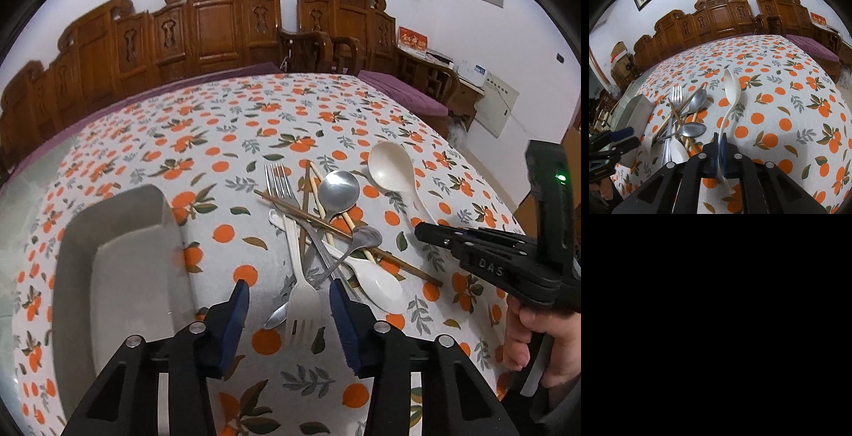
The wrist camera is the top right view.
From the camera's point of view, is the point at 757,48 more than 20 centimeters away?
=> Yep
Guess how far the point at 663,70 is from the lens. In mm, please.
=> 460 millimeters
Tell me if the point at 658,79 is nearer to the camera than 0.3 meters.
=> Nope
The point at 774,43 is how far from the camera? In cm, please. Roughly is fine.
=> 31 centimeters
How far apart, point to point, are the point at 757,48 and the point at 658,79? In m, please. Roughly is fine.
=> 0.45 meters
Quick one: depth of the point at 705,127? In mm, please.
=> 165 millimeters
